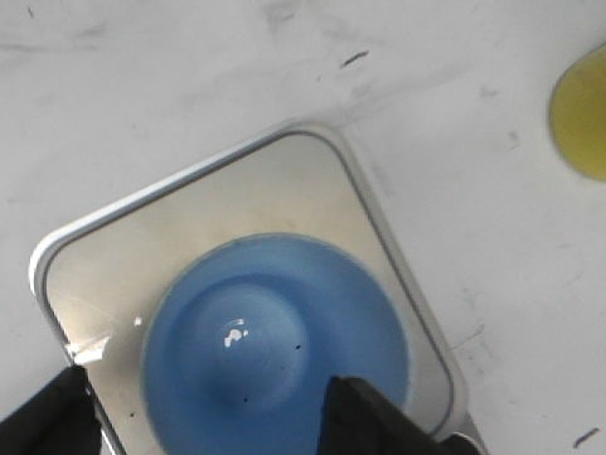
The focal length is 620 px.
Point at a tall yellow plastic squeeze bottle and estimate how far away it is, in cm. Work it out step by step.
Position in the image: (587, 107)
Endpoints: (587, 56), (587, 175)
Apparent span = 175 - 56 = 119 px
Physical span ≈ 5.5 cm
Depth = focal length × physical span / apparent span = 620 × 5.5 / 119 = 28.7 cm
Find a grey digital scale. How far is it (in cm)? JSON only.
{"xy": [105, 271], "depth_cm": 24.4}
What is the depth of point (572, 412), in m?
0.299
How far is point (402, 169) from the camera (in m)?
0.297
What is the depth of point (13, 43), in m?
0.282
